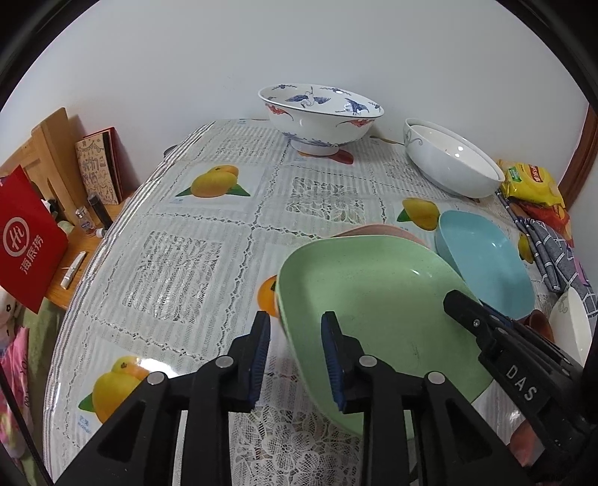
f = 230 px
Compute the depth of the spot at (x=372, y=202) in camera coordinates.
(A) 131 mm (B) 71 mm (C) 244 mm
C
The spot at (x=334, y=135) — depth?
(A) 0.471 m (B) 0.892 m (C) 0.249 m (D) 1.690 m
C
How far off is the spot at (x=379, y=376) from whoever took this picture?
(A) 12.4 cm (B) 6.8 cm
B
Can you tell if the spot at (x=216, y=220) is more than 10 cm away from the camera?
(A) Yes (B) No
A
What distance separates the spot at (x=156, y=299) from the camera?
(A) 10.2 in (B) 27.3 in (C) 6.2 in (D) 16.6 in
C
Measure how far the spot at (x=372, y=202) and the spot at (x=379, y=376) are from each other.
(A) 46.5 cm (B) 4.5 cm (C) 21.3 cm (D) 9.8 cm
C
